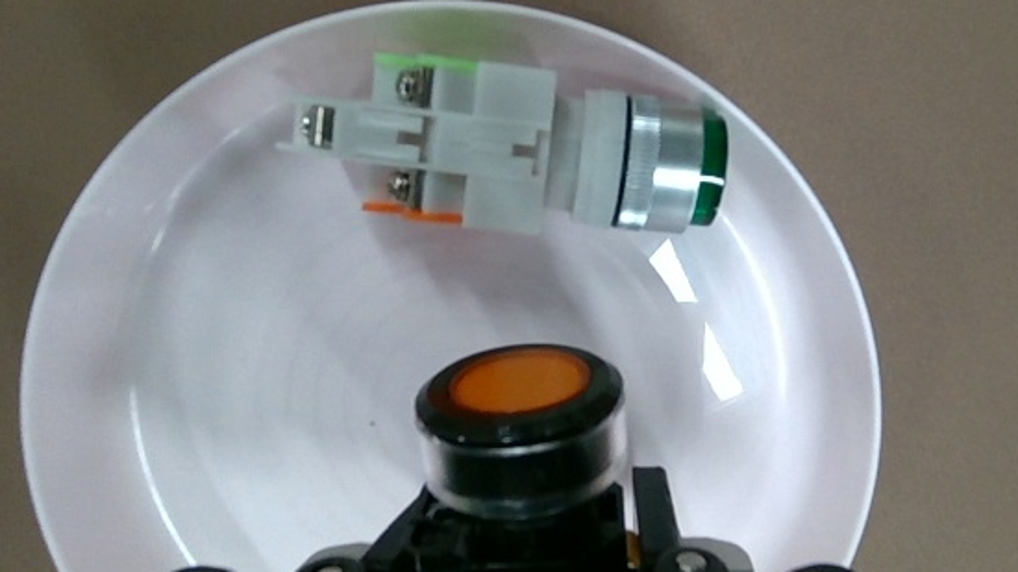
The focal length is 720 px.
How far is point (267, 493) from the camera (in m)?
0.17
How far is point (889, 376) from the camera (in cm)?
17.4
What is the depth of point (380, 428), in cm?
17.0
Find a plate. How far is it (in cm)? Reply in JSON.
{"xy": [237, 334], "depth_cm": 16.5}
